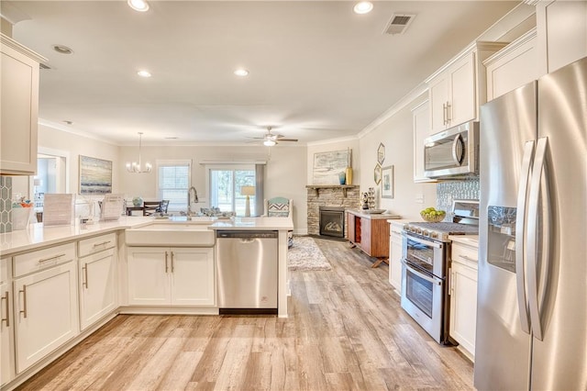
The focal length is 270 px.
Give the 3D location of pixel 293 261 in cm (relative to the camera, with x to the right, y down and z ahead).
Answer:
(-1, 117, 488)

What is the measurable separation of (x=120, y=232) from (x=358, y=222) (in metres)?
4.18

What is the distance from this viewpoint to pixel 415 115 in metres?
3.61

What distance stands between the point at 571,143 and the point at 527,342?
92 centimetres

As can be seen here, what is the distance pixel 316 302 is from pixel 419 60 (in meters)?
2.88

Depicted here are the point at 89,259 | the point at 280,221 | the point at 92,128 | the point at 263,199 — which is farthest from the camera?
the point at 263,199

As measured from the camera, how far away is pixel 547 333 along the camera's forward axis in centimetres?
118

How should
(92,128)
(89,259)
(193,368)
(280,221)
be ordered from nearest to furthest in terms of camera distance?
(193,368) < (89,259) < (280,221) < (92,128)

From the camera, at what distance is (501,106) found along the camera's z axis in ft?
4.84

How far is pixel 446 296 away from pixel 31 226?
3.74 metres

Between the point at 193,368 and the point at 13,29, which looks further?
the point at 13,29

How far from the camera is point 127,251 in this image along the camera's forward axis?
8.95ft

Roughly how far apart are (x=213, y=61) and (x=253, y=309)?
8.72ft

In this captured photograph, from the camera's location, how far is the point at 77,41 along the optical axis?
2570 mm

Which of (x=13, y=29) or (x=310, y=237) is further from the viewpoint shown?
(x=310, y=237)

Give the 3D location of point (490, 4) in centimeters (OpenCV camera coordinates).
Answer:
(147, -143, 204)

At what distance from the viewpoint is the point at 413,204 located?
4.05m

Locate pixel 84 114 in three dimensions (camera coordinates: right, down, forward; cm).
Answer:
(-384, -149, 501)

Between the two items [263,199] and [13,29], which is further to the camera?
[263,199]

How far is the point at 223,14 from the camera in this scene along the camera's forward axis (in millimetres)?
2146

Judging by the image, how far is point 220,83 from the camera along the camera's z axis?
11.7 ft

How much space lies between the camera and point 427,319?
2.39m

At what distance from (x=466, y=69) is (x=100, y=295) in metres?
3.73
